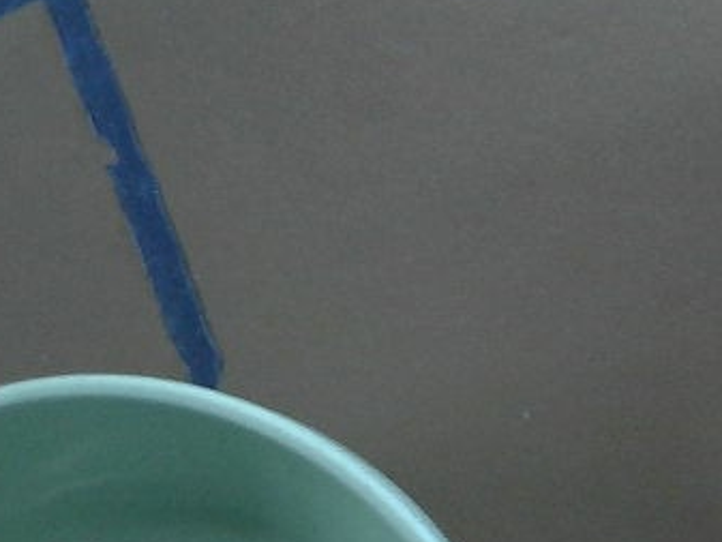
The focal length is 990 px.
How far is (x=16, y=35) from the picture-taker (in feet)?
0.768

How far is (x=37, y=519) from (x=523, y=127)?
0.120 meters

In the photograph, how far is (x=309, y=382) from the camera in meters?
0.217

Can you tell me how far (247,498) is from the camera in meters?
0.180

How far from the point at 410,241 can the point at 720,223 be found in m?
0.064

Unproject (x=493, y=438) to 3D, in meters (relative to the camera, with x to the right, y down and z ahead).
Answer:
(0.028, 0.035, 0.207)

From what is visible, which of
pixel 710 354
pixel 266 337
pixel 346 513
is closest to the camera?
pixel 346 513

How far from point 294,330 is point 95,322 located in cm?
4.6

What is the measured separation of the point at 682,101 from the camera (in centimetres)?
19.7

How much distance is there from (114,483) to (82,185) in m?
0.078

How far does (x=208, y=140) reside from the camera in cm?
22.3

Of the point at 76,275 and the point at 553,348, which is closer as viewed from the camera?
the point at 553,348

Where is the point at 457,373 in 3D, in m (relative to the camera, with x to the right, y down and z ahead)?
(0.020, 0.022, 0.209)

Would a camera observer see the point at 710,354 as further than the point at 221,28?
No

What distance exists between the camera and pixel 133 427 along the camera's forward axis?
6.77 inches

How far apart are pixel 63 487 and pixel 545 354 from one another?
0.315 feet

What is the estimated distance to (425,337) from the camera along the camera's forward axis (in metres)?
0.211

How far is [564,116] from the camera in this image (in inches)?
8.00

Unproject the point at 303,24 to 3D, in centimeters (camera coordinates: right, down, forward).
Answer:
(-1.2, -5.3, 21.7)

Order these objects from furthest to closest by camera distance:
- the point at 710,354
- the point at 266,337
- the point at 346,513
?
the point at 266,337
the point at 710,354
the point at 346,513

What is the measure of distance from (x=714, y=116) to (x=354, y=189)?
0.076 meters

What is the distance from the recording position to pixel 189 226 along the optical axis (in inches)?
8.82
